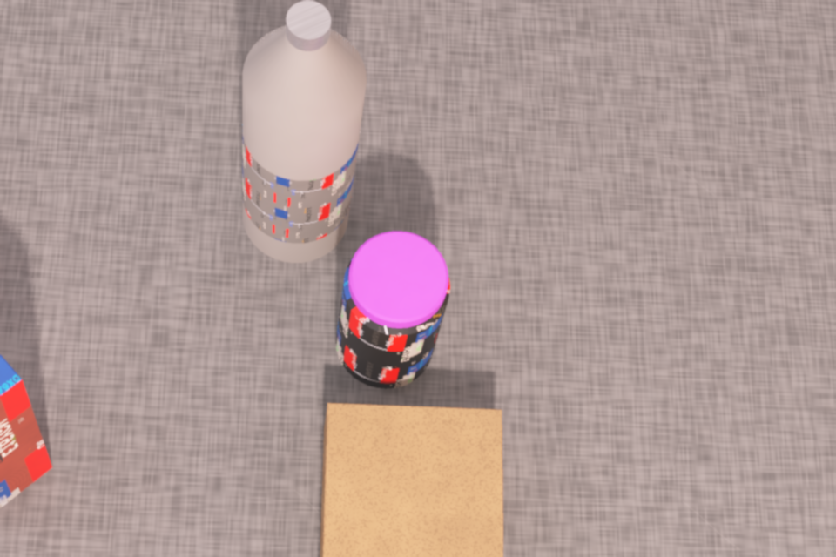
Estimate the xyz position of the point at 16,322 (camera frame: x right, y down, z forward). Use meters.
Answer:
(-0.320, 0.035, 1.405)

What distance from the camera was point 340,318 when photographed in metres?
1.360

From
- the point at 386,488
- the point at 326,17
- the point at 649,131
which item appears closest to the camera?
the point at 326,17

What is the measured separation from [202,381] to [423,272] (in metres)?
0.222

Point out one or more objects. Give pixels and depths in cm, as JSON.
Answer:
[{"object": "jar", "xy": [392, 309], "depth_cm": 128.2}]

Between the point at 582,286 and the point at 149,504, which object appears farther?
the point at 582,286

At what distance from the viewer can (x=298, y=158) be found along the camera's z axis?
127.1 centimetres

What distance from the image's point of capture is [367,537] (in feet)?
4.258

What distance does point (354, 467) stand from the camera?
1.317m

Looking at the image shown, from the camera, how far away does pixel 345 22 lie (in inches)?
60.59

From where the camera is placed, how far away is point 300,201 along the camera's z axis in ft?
4.389

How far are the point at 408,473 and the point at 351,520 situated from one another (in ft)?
0.187

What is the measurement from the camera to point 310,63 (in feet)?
3.930

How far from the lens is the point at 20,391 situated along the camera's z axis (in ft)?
3.896

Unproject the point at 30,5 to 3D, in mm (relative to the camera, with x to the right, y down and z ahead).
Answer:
(-334, -235, 1517)

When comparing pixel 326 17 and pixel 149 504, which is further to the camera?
pixel 149 504

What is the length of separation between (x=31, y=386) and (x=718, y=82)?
2.115ft

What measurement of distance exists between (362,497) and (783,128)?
51.8cm
